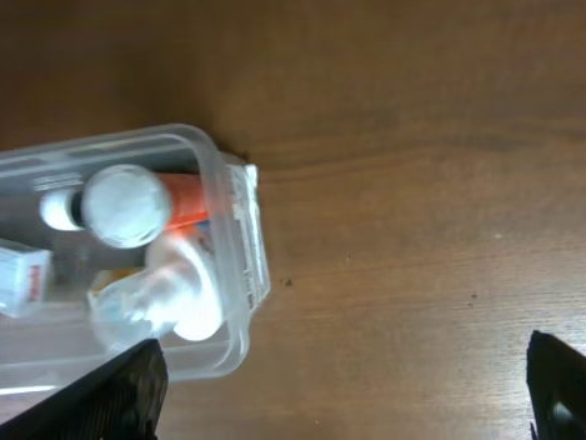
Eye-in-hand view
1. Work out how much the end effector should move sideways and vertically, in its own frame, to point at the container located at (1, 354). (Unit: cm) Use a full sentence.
To line the gripper up with the container located at (1, 354) in its own frame, it should move 27.9 cm to the left and 17.8 cm down.
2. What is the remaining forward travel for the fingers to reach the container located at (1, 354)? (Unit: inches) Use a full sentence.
The along-axis distance from the fingertips to the container located at (1, 354) works out to 7.3 in.
